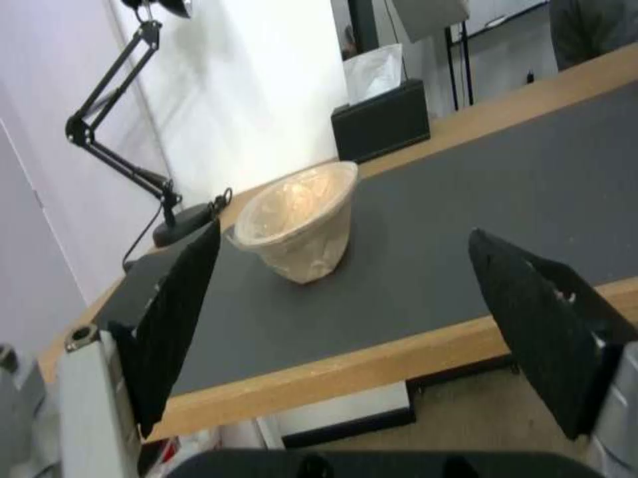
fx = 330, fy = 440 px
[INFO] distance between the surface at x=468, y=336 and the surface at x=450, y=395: 42.2 inches.
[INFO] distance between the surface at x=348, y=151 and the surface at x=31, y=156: 36.2 inches.
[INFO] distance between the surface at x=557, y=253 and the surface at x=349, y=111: 18.8 inches.
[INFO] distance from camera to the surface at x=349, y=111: 26.7 inches.
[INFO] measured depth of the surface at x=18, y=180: 35.9 inches.
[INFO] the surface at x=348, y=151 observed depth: 27.5 inches.
